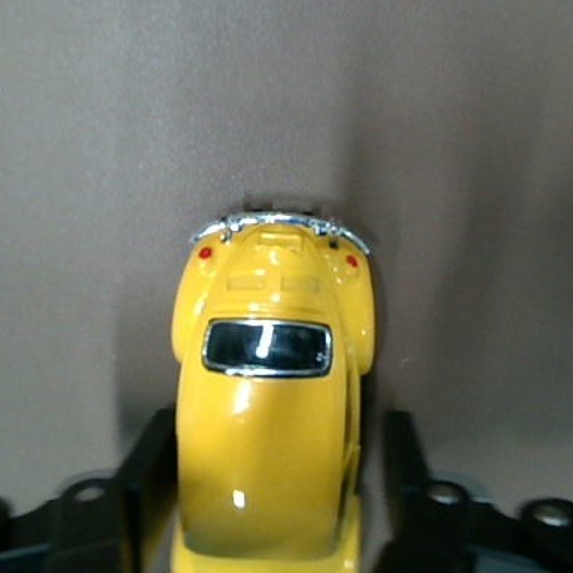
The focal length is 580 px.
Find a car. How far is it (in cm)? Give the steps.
Pixel: (270, 365)
Edge pixels: (179, 392), (359, 392)
Span in the image = 359 - 179 = 180 px
True span ≈ 3.9 cm
Distance = focal length · true span / span in the image = 580 · 3.9 / 180 = 12.6 cm
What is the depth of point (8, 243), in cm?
14.4
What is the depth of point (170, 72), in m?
0.134
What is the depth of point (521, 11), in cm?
13.0
